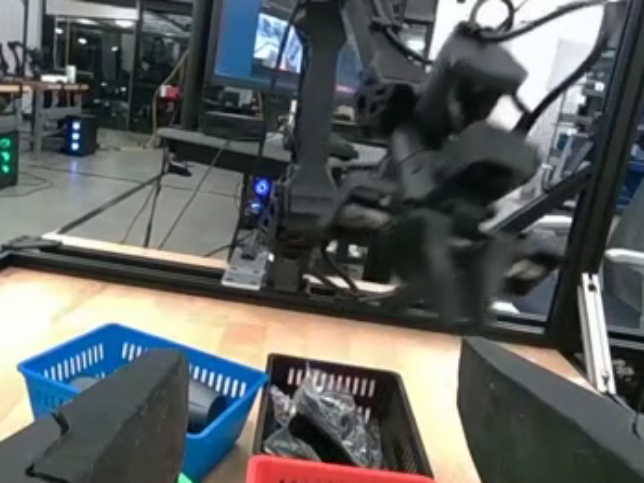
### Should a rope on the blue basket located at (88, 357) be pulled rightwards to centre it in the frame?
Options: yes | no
yes

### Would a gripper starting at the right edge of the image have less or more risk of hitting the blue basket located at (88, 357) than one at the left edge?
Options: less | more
less

